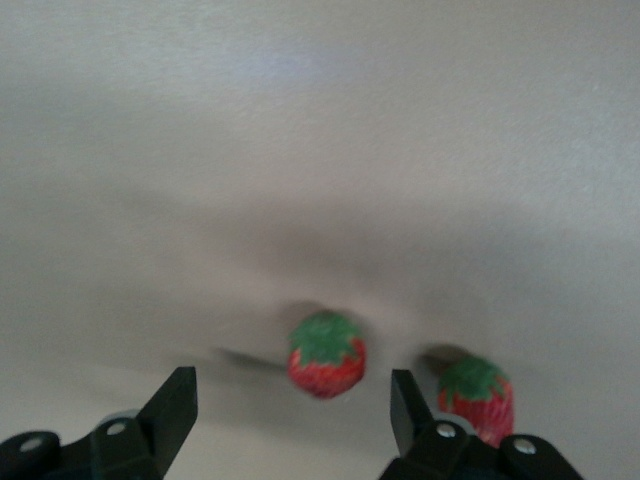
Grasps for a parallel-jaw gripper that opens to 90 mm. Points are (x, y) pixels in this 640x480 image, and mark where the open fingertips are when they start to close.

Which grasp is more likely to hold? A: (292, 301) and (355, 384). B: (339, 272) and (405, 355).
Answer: A

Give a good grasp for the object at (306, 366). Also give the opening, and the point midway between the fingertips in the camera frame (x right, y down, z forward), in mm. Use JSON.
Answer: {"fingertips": [[264, 344], [388, 343]], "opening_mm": 53, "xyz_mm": [2, 43, 163]}

